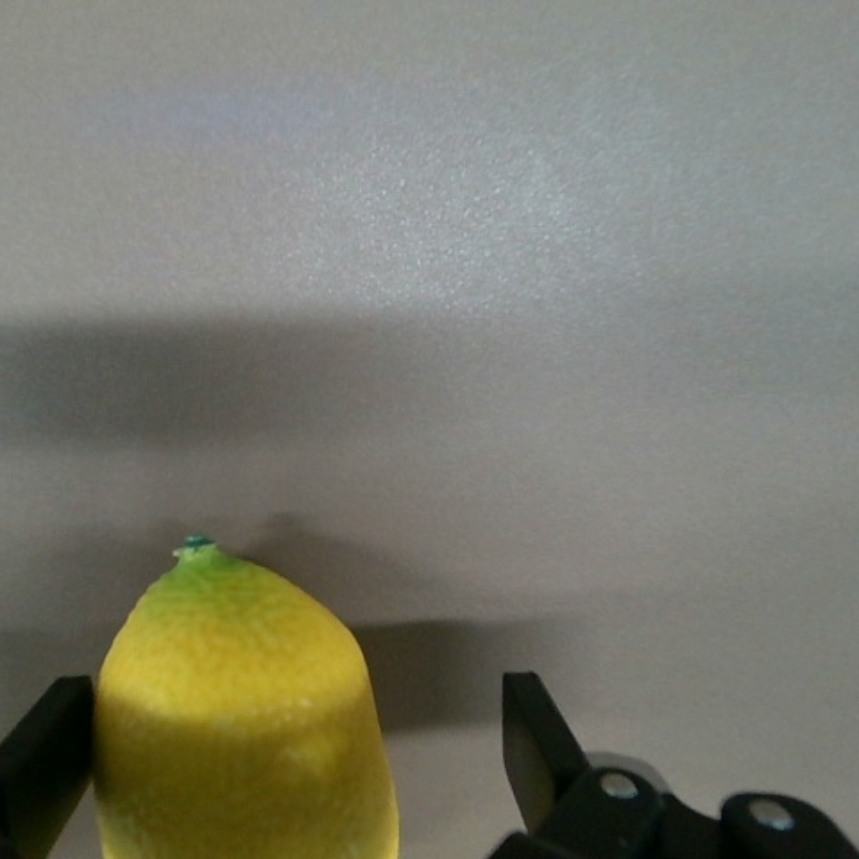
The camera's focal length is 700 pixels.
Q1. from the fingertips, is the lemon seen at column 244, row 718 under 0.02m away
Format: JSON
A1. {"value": false}

